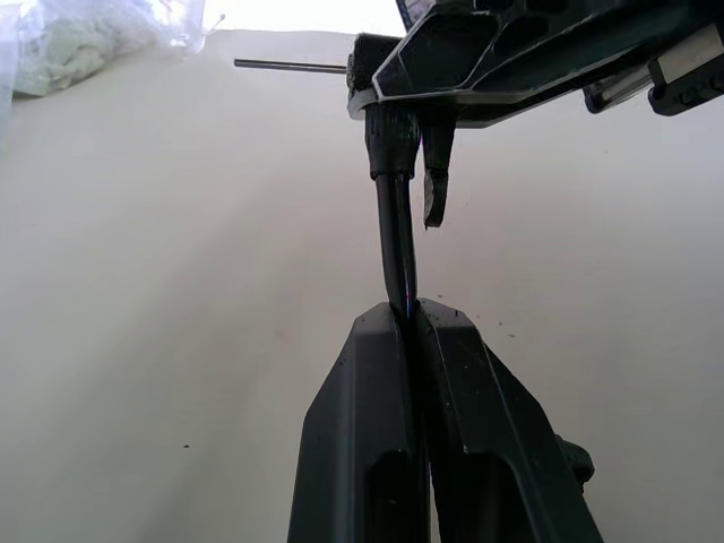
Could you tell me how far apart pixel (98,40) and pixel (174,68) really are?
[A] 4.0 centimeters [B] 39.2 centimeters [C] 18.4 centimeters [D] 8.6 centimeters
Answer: D
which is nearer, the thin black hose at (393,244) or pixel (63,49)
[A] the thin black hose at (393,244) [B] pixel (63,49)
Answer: A
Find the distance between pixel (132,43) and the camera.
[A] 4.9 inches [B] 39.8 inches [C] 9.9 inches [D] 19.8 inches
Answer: D
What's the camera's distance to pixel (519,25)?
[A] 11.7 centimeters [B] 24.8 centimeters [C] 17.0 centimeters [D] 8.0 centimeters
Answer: D
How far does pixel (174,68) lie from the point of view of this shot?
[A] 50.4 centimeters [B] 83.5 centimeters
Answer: A
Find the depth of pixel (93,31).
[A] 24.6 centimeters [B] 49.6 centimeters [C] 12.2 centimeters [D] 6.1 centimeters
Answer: B
